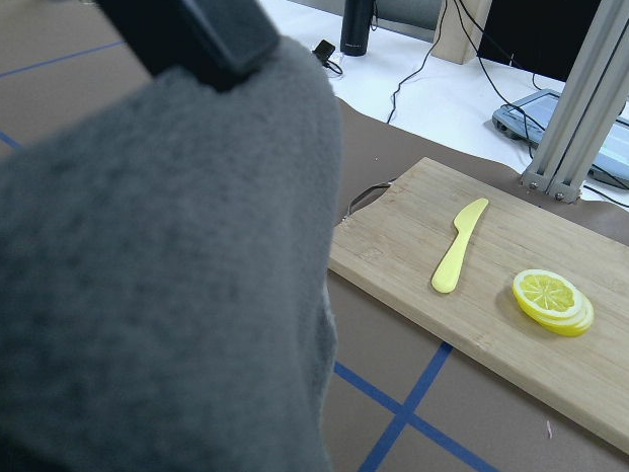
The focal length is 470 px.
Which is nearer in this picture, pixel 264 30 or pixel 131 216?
pixel 131 216

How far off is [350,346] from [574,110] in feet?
1.220

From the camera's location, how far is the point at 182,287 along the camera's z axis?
7.0 cm

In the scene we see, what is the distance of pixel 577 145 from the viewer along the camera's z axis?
0.542 meters

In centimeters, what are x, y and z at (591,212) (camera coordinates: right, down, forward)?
(33.8, -2.9, 57.0)

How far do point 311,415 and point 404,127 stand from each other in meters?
0.898

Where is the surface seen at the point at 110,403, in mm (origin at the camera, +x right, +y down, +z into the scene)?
(-27, 22, 63)

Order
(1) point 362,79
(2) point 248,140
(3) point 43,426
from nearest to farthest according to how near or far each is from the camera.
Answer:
1. (3) point 43,426
2. (2) point 248,140
3. (1) point 362,79

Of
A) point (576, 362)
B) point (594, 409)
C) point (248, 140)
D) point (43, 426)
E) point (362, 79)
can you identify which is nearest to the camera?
point (43, 426)

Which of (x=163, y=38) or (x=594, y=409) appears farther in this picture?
(x=594, y=409)

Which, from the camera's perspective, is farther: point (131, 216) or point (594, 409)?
point (594, 409)

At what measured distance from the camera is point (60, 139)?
0.064 metres

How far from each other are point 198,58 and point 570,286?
437mm

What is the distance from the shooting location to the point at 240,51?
8.5 centimetres

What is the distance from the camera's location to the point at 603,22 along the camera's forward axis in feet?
1.524

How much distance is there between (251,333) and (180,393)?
0.051 feet

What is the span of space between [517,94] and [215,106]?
1.172 meters

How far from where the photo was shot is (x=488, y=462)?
33.6cm

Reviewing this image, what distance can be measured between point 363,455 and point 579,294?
0.804ft

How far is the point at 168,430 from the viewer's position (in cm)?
6.6

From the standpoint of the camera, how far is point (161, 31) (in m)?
0.079

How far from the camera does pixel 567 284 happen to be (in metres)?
0.430

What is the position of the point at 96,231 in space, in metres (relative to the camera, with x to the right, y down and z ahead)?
(-0.029, -0.001, 0.063)
